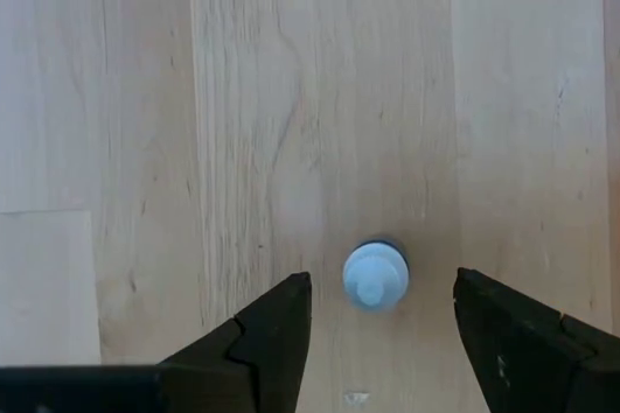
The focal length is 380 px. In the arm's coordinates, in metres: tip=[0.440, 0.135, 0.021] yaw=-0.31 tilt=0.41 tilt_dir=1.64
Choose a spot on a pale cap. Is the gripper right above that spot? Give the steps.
Pale cap: pixel (375, 278)
Where the gripper would land: (380, 279)
Error right in the image ~ 0.000 m
Error up in the image ~ 0.003 m
Image right, in the arm's axes = (cos(yaw), sin(yaw)) = (cos(-0.31), sin(-0.31)) = (0.952, -0.305)
Image up, in the arm's axes = (-sin(yaw), cos(yaw)) = (0.305, 0.952)
Move = error right * image right + error up * image up = 0.000 * (0.952, -0.305) + 0.003 * (0.305, 0.952) = (0.001, 0.003) m
Goal = tip + move = (0.440, 0.135) + (0.001, 0.003) = (0.441, 0.138) m
Length of the move = sqrt(0.001**2 + 0.003**2) = 0.003 m
Lined up (within 0.02 m)? 0.003 < 0.02, so yes
